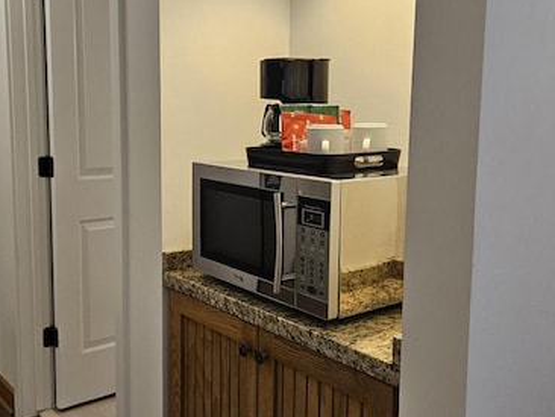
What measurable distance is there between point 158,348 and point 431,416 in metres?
0.91

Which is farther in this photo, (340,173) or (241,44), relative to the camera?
(241,44)

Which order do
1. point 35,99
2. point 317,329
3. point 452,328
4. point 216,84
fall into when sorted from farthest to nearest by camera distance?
1. point 35,99
2. point 216,84
3. point 317,329
4. point 452,328

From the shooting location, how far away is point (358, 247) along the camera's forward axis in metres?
1.35

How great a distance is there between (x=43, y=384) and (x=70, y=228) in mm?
709

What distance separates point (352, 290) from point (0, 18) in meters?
1.93

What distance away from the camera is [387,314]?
1399 millimetres

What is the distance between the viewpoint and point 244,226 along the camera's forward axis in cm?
148

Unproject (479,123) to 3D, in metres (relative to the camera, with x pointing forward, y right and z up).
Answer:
(0.95, 0.29, 0.12)

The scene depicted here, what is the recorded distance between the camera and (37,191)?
255 centimetres

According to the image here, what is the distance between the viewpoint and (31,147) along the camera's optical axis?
8.25ft

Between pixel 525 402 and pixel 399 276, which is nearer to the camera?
pixel 525 402

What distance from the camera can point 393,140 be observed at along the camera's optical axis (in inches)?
66.0

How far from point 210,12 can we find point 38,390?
1877 mm

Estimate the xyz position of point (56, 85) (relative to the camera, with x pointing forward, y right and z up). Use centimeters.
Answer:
(251, -89, 49)

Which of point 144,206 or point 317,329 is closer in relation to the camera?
point 317,329

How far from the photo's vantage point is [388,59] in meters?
1.67

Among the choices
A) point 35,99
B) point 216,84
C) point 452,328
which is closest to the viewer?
point 452,328

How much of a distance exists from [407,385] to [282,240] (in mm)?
415

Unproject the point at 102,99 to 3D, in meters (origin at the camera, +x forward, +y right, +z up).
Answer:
(2.65, -0.74, 0.46)

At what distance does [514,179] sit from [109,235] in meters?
2.06

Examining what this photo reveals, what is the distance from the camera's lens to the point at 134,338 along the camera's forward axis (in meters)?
1.87

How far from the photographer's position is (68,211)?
262cm
